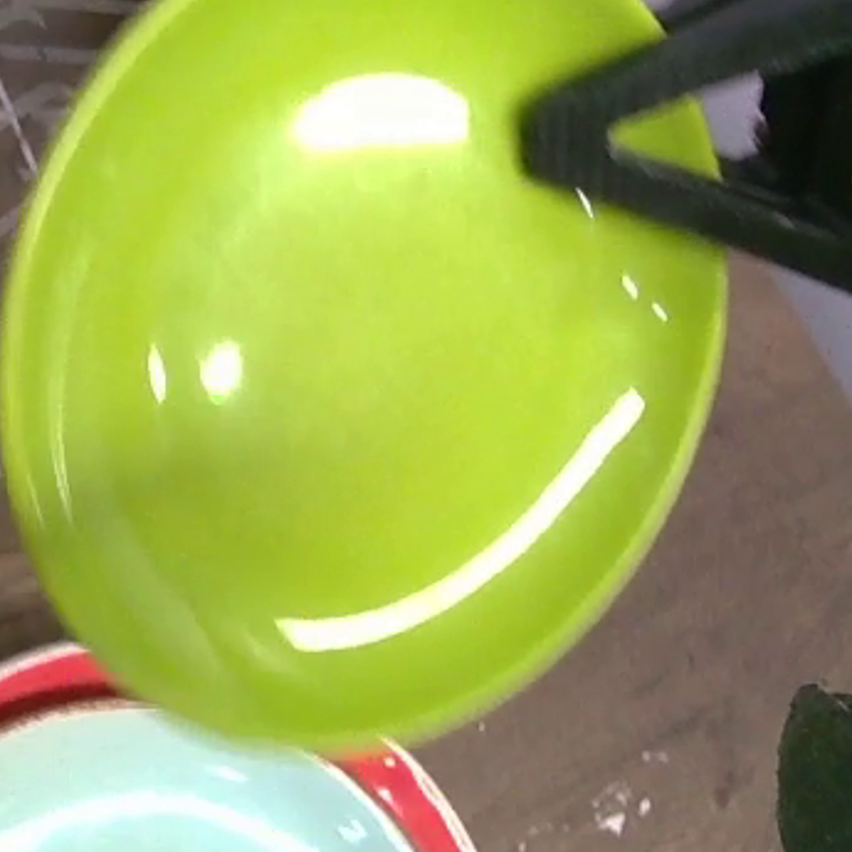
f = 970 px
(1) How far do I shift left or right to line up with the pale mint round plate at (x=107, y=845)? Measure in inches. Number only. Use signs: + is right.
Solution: -2.2
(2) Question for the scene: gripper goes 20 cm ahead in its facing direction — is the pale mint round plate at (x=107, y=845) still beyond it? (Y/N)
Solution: N
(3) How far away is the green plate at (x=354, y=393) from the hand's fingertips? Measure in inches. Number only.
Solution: 4.1
